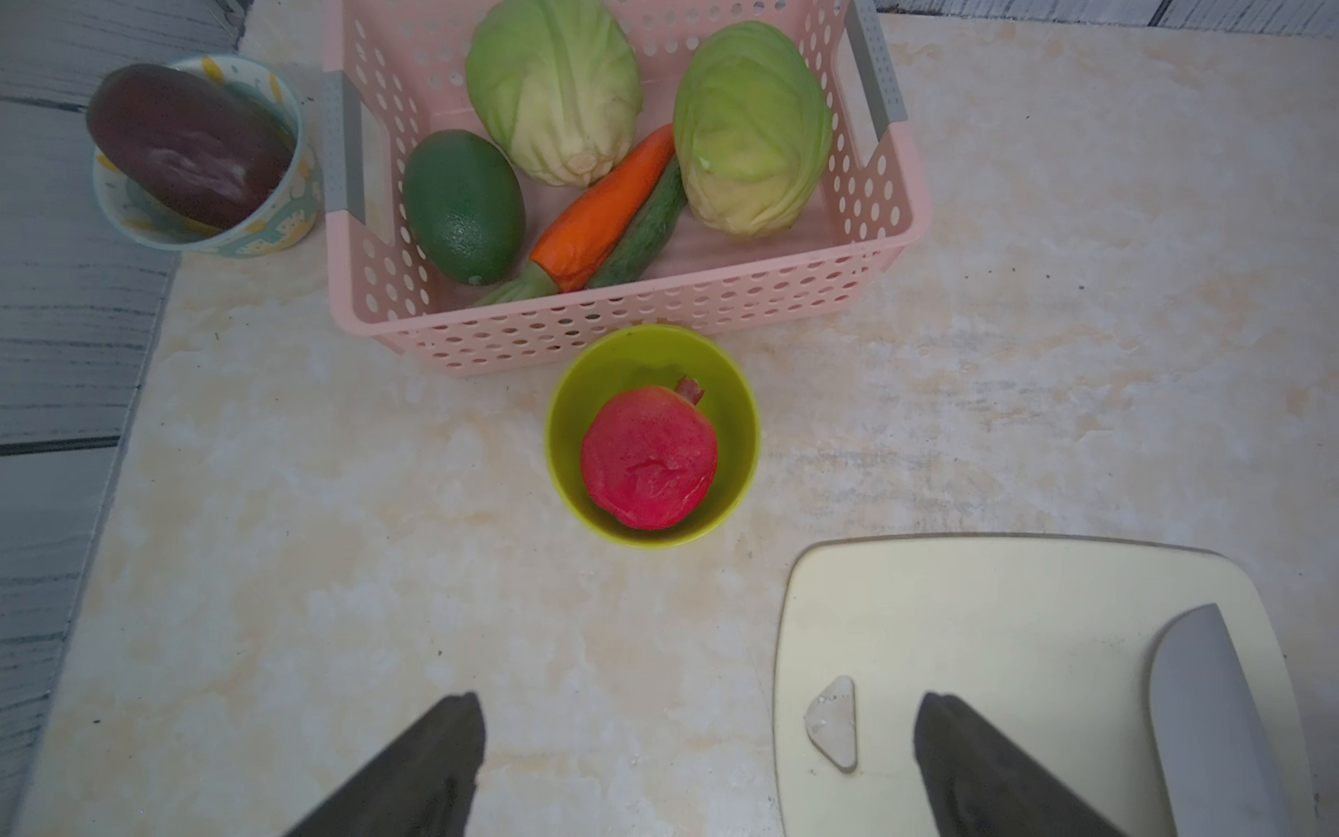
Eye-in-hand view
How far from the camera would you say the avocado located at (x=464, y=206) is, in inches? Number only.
10.1
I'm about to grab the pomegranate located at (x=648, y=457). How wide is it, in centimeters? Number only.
6.7
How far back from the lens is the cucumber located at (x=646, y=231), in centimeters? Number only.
29.0
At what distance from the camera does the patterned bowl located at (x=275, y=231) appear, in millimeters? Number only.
277
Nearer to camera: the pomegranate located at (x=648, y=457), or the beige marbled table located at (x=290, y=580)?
pomegranate
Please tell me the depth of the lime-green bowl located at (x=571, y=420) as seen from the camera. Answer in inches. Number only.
9.9
